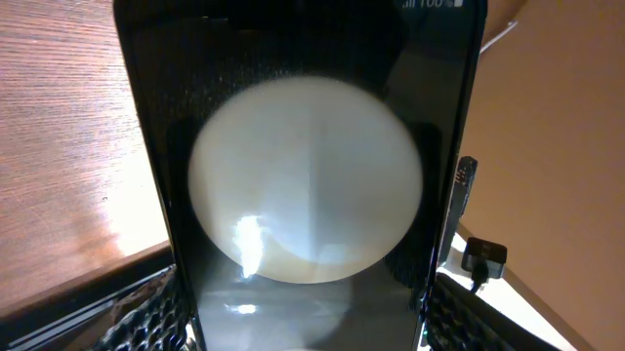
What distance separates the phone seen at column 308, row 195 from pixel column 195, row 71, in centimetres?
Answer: My estimate is 3.7 cm.
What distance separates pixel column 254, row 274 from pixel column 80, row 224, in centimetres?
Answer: My estimate is 23.3 cm.
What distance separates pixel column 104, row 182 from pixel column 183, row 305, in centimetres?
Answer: My estimate is 19.4 cm.
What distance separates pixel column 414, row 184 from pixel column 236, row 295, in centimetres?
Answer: My estimate is 5.8 cm.
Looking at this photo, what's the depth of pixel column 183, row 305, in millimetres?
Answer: Depth: 87 mm.
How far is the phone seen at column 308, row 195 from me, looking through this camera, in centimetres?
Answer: Roughly 7.8 cm.
